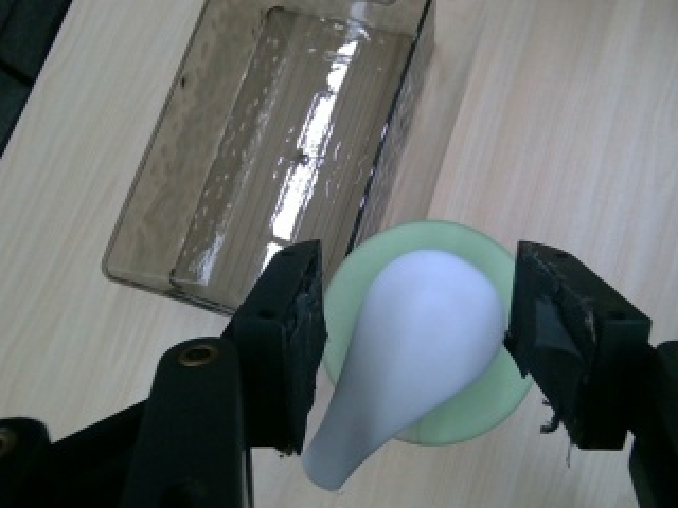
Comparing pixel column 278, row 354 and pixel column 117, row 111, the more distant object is pixel column 117, row 111.
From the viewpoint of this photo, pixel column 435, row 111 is 361 millimeters away.
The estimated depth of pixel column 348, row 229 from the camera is 360 millimeters.
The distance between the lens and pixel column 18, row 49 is 1227 millimeters.
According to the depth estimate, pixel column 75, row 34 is 445 millimeters from the camera.
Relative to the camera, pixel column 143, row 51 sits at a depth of 427 millimeters.
